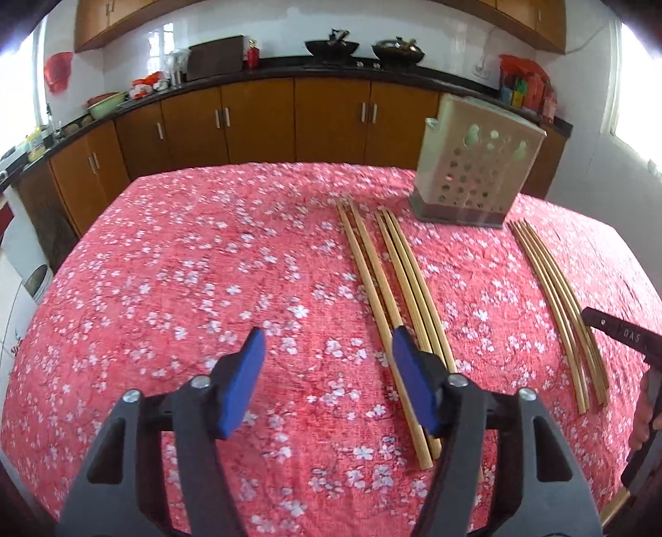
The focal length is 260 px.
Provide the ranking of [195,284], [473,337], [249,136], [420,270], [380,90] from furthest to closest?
1. [249,136]
2. [380,90]
3. [420,270]
4. [195,284]
5. [473,337]

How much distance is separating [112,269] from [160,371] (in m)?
0.149

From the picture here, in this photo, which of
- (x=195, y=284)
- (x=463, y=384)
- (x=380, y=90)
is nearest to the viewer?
(x=463, y=384)

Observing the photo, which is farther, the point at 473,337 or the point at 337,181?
the point at 337,181

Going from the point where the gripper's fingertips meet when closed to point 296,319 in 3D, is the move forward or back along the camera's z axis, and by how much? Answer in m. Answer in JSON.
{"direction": "forward", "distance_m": 0.047}

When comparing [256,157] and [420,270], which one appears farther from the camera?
[256,157]

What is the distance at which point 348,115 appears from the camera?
113.6cm

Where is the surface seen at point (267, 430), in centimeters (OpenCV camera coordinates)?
(-3.6, 9.2, 12.2)

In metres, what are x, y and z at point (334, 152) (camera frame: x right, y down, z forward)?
(0.022, -0.644, 1.290)

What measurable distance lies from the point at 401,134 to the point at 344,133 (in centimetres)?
31.7

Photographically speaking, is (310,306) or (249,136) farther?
(249,136)

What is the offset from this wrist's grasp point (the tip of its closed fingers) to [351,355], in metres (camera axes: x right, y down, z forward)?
(0.014, 0.021, 0.030)

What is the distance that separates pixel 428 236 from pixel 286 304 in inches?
6.55

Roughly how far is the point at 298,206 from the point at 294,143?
114.4cm

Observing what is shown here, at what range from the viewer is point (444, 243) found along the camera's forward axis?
24.8 cm

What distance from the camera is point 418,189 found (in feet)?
0.896

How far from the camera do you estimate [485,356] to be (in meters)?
0.157

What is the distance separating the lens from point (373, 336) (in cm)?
17.0

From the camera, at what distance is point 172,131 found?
1077 mm

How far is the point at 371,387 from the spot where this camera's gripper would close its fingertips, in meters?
0.048

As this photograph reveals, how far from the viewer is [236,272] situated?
0.206 meters

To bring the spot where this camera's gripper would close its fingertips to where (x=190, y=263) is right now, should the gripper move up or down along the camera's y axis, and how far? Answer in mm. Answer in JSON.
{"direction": "up", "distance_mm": 41}

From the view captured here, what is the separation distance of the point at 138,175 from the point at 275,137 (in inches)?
38.19

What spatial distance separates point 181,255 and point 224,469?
0.629 feet

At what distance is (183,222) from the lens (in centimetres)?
25.6

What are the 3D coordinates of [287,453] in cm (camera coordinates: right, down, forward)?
(-2.3, 10.2, 11.3)

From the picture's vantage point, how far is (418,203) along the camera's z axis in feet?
0.895
